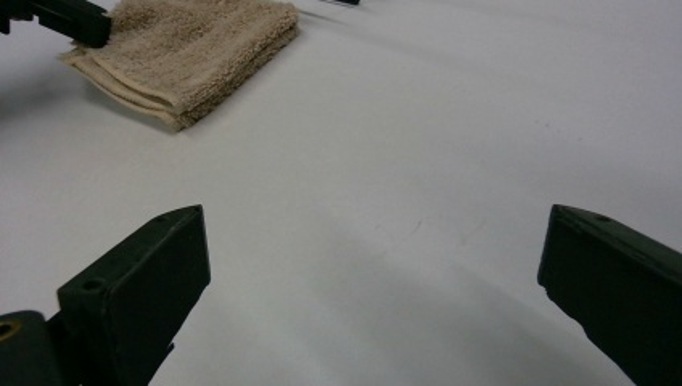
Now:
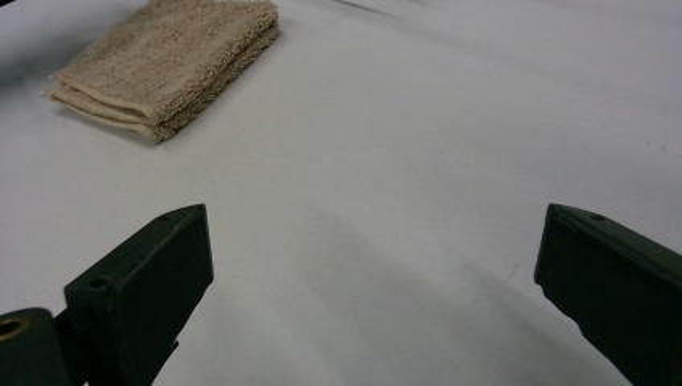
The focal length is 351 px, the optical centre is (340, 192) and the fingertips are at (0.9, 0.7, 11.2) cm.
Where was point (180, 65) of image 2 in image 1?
[204, 60]
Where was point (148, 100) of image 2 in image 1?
[174, 90]
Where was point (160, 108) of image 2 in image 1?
[185, 99]
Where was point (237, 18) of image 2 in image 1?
[260, 18]
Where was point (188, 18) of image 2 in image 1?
[213, 13]
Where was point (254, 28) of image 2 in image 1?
[276, 29]
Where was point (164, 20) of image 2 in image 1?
[190, 8]
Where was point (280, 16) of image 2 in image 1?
[299, 19]
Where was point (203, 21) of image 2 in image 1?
[227, 18]
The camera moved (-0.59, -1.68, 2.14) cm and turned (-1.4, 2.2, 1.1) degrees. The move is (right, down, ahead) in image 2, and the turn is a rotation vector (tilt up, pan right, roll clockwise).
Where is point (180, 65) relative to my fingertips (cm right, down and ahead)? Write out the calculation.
Same point in image 1: (204, 60)
Lens distortion: small, but the point shifts too little to triangulate reliably
Depth ≈ 22.2 cm
Right of the camera = (x - centre x) × depth / focal length = (180 - 340) × 22.2 / 351 = -10.1 cm
Down from the camera = (y - centre y) × depth / focal length = (65 - 192) × 22.2 / 351 = -8.0 cm
Offset = (right, down, depth) - fingertips = (-10.1, -8.0, 22.2) - (0.9, 0.7, 11.2) = (-11.0, -8.7, 11.0) cm
Between the fingers? no
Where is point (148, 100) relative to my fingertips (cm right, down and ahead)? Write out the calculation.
Same point in image 1: (174, 90)
Lens distortion: small
Corrected for the turn = (174, 90) rotated by (1.4, -2.2, -1.1) degrees = (154, 82)
Parallax in y = 82 - 100 = -18 px
Pixels from centre = 82 - 192 = -110 px
Depth = (focal length × move down - pixels from centre × move ahead) / parallax = (351 × (-1.68) - (-110) × 2.14) / (-18) = (-589.68 - (-235.4)) / (-18) = -354.28 / (-18) = 19.7 cm
Right of the camera = (x - centre x) × depth / focal length = (148 - 340) × 19.7 / 351 = -10.8 cm
Down from the camera = (y - centre y) × depth / focal length = (100 - 192) × 19.7 / 351 = -5.2 cm
Offset = (right, down, depth) - fingertips = (-10.8, -5.2, 19.7) - (0.9, 0.7, 11.2) = (-11.7, -5.9, 8.5) cm
Between the fingers? no
